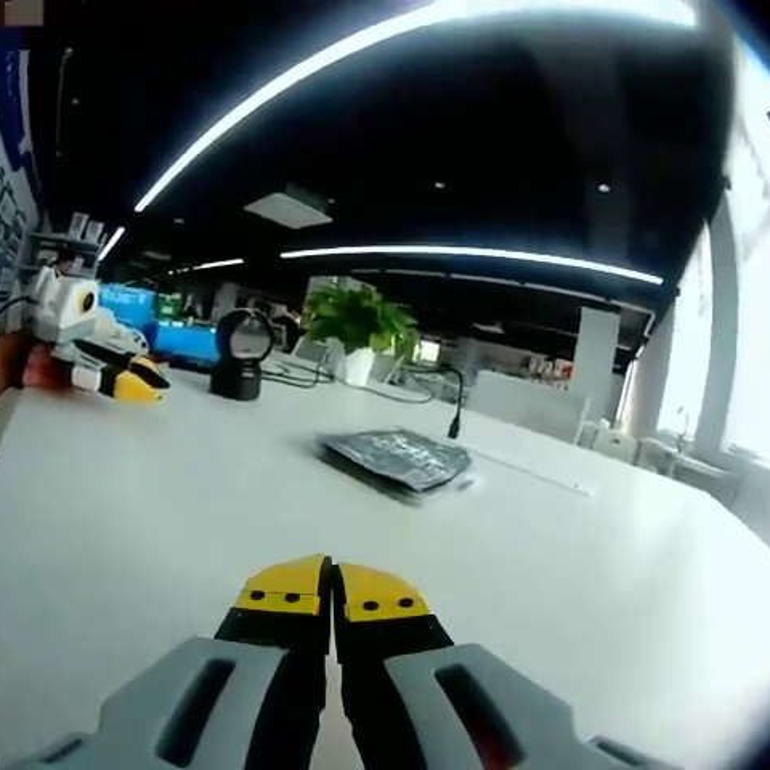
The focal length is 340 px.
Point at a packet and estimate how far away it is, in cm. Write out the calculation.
Location: (398, 457)
Edges: (326, 434), (458, 474)
Span in the image = sqrt((458 - 326)**2 + (474 - 434)**2) = 138 px
Real span ~ 14.6 cm
Distance from the camera = focal length * real span / span in the image = 340 * 14.6 / 138 = 36.0 cm
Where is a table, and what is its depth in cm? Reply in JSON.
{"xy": [133, 530], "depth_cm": 14.1}
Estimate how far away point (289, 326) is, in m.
4.346
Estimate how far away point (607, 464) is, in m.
0.629
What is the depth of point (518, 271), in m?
3.989
